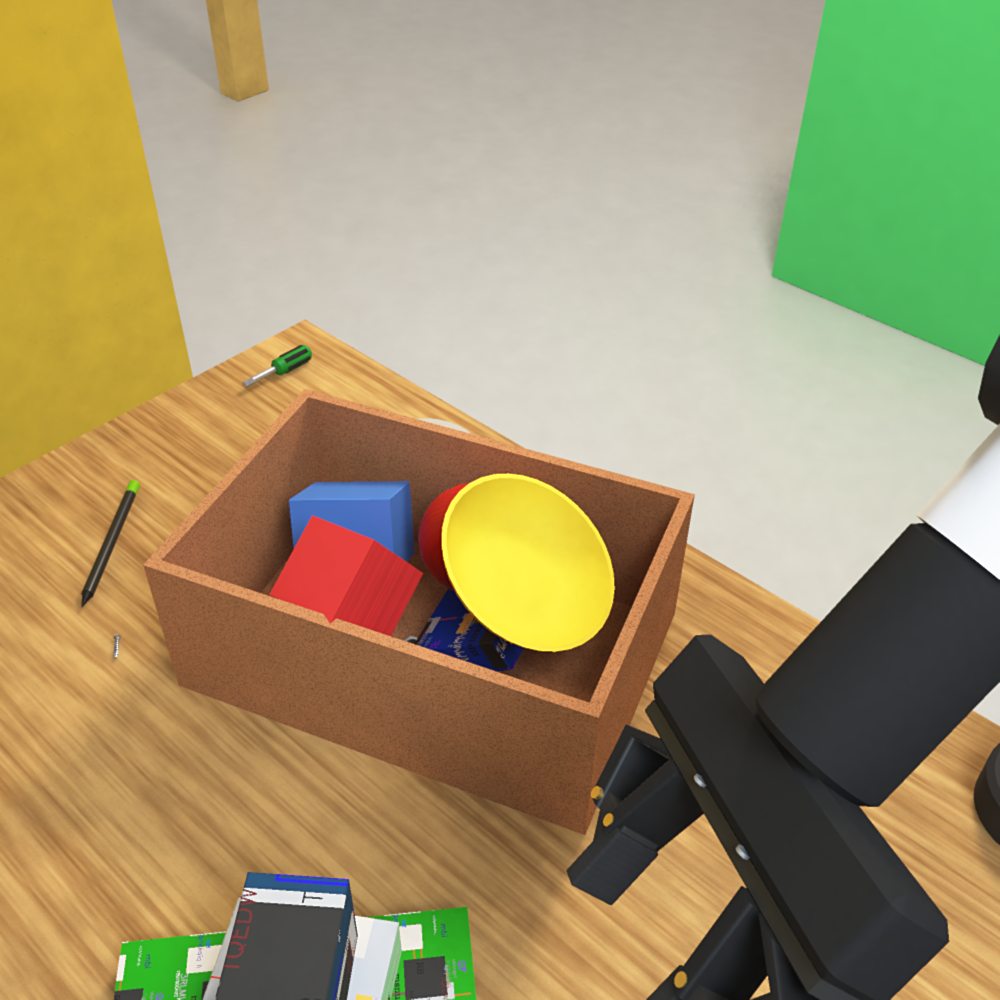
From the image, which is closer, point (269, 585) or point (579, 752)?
point (579, 752)

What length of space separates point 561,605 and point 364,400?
1.236 ft

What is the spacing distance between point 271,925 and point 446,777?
7.95 inches

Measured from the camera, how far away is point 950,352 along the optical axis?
2226 millimetres

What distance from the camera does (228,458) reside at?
0.96 metres

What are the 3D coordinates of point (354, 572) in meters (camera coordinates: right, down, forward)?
(-0.087, 0.044, 0.671)

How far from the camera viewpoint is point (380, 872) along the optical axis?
676mm

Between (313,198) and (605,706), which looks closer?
(605,706)

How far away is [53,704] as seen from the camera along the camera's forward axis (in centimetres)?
76.6

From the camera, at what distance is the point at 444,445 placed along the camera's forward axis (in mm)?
804

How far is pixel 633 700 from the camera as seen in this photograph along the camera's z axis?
73.9 cm

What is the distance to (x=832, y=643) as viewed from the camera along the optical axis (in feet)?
1.07

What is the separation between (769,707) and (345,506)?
48.5cm

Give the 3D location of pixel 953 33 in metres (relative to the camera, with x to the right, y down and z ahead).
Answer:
(0.777, -0.800, 1.917)

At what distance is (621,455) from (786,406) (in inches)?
13.85

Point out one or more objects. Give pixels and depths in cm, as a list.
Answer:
- cube (347,577): 67.2 cm
- bowl (527,562): 73.0 cm

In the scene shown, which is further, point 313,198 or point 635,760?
point 313,198

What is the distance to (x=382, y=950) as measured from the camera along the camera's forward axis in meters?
0.58
